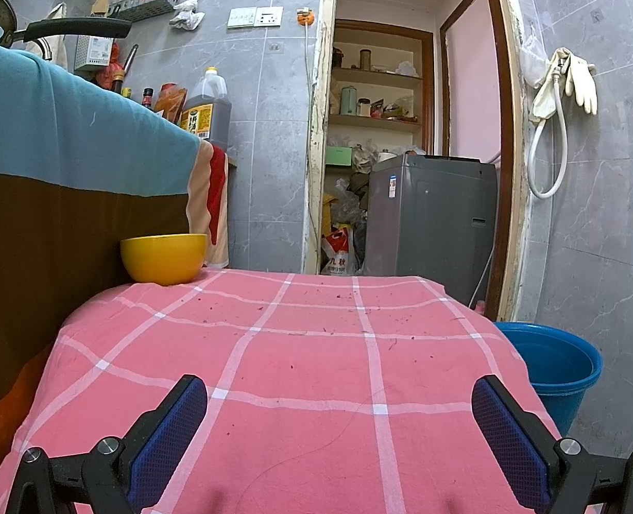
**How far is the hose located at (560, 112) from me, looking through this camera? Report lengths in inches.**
Roughly 27.3 inches

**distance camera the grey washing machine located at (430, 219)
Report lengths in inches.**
Roughly 50.4 inches

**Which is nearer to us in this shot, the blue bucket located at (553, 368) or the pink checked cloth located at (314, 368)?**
The pink checked cloth

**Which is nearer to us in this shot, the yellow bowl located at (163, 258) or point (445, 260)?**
The yellow bowl located at (163, 258)

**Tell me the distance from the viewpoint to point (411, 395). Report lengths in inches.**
Roughly 7.5 inches

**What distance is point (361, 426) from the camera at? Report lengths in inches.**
Roughly 6.4 inches

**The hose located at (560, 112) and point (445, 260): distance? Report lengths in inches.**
Roughly 32.1 inches

